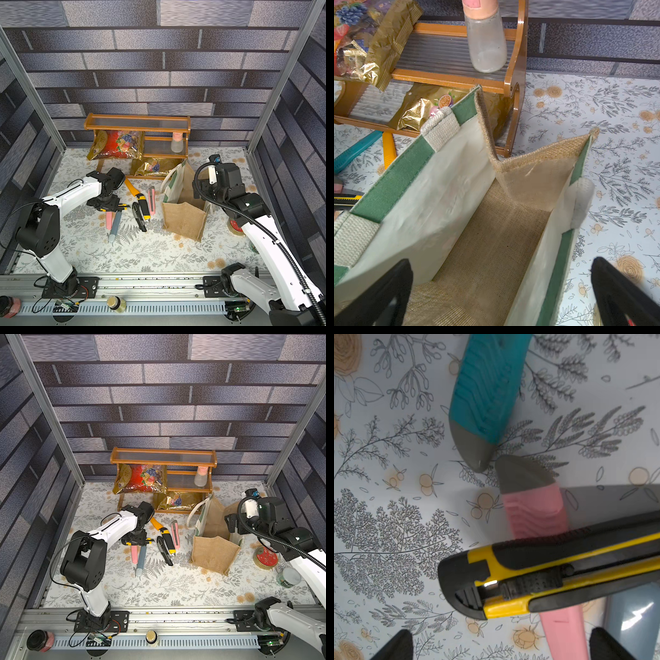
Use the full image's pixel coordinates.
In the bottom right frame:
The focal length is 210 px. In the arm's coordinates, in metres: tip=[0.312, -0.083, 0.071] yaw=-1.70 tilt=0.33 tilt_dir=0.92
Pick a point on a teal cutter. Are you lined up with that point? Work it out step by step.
Teal cutter: pixel (487, 385)
Spot straight below the gripper: (510, 603)
Error right in the image: about -0.020 m
Error up in the image: about 0.104 m
Image right, in the arm's axes = (cos(yaw), sin(yaw)) = (cos(-1.70), sin(-1.70)) = (-0.129, -0.992)
Image up, in the arm's axes = (-sin(yaw), cos(yaw)) = (0.992, -0.129)
Move = error right * image right + error up * image up = -0.020 * (-0.129, -0.992) + 0.104 * (0.992, -0.129) = (0.106, 0.006) m
Target = tip + move = (0.312, -0.083) + (0.106, 0.006) = (0.418, -0.077) m
Distance to move = sqrt(0.106^2 + 0.006^2) = 0.106 m
Lined up (within 0.02 m)? 0.106 >= 0.02, so no
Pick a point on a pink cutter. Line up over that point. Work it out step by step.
Pink cutter: pixel (536, 513)
Spot straight below the gripper: (510, 603)
Error right in the image: about 0.009 m
Error up in the image: about 0.042 m
Image right, in the arm's axes = (cos(yaw), sin(yaw)) = (cos(-1.70), sin(-1.70)) = (-0.129, -0.992)
Image up, in the arm's axes = (-sin(yaw), cos(yaw)) = (0.992, -0.129)
Move = error right * image right + error up * image up = 0.009 * (-0.129, -0.992) + 0.042 * (0.992, -0.129) = (0.041, -0.014) m
Target = tip + move = (0.312, -0.083) + (0.041, -0.014) = (0.353, -0.097) m
Distance to move = sqrt(0.041^2 + (-0.014)^2) = 0.043 m
Already lined up (within 0.02 m)? 0.043 >= 0.02, so no
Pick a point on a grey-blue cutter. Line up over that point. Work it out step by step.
Grey-blue cutter: pixel (635, 617)
Spot straight below the gripper: (510, 603)
Error right in the image: about 0.070 m
Error up in the image: about -0.015 m
Image right, in the arm's axes = (cos(yaw), sin(yaw)) = (cos(-1.70), sin(-1.70)) = (-0.129, -0.992)
Image up, in the arm's axes = (-sin(yaw), cos(yaw)) = (0.992, -0.129)
Move = error right * image right + error up * image up = 0.070 * (-0.129, -0.992) + (-0.015) * (0.992, -0.129) = (-0.024, -0.068) m
Target = tip + move = (0.312, -0.083) + (-0.024, -0.068) = (0.288, -0.151) m
Distance to move = sqrt((-0.024)^2 + (-0.068)^2) = 0.072 m
Already lined up (within 0.02 m)? 0.072 >= 0.02, so no
